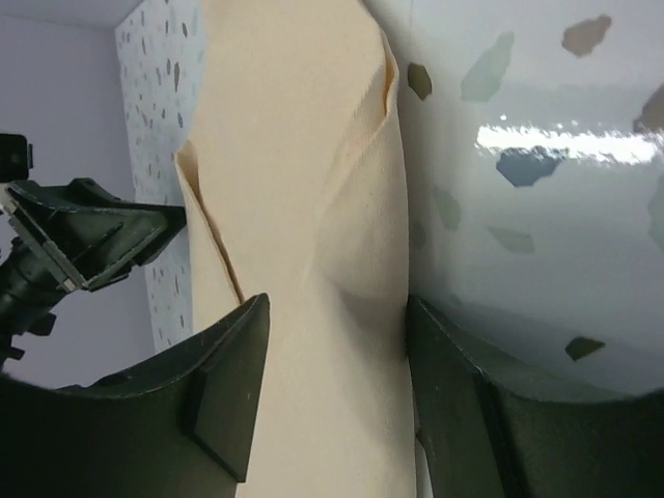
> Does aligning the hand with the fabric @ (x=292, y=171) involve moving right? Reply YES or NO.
NO
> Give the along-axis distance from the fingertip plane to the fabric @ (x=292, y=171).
8 centimeters
